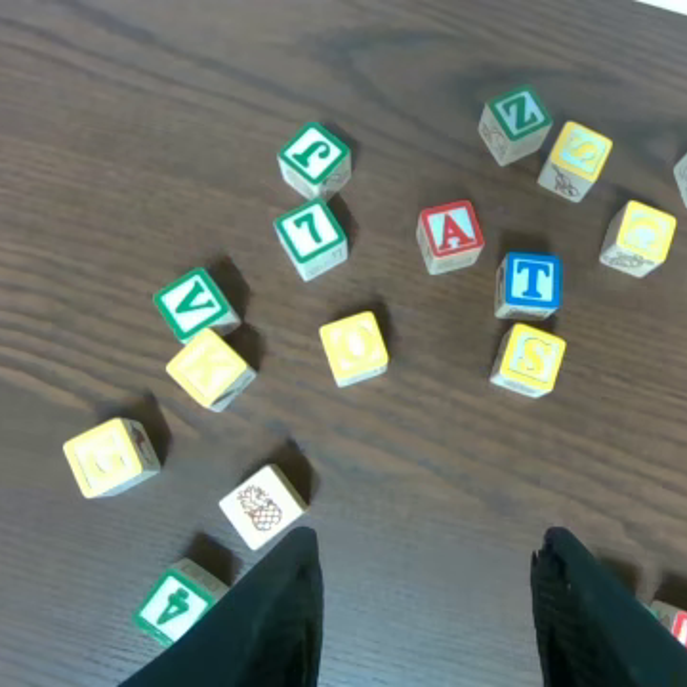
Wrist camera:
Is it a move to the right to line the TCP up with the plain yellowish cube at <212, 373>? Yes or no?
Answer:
No
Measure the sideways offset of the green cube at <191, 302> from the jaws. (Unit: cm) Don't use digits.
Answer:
Twelve centimetres left
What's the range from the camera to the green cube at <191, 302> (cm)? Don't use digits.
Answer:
Thirty-two centimetres
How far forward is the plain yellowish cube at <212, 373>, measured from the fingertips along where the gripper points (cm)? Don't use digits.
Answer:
Twenty centimetres
